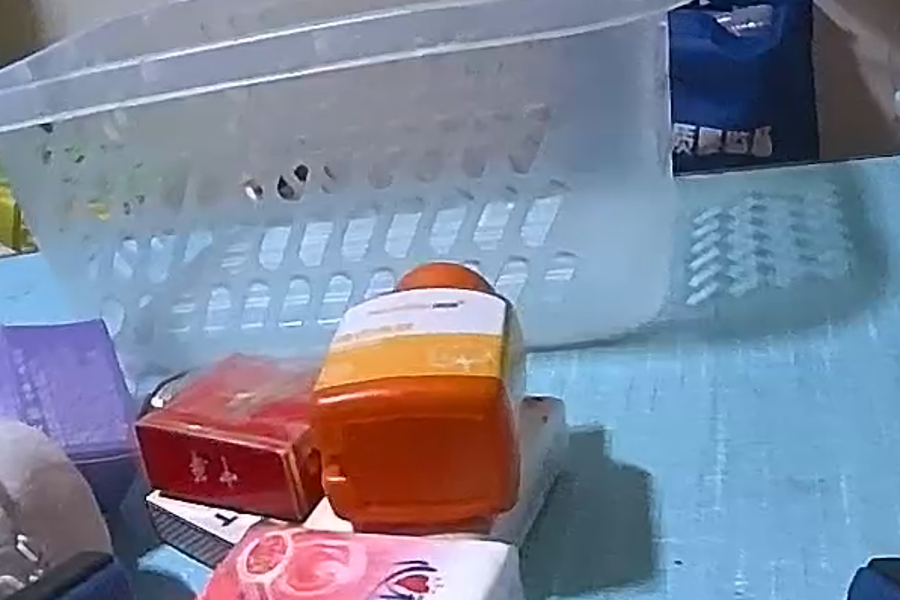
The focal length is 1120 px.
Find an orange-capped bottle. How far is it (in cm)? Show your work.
Location: (418, 383)
Opposite edges: (315, 397), (519, 397)
Size in the image = 519 - 315 = 204 px
True size ~ 4.6 cm
Distance from the camera = focal length * true size / size in the image = 1120 * 4.6 / 204 = 25.3 cm
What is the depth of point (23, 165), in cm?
39.3
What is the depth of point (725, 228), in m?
0.461
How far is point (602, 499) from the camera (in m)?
0.304
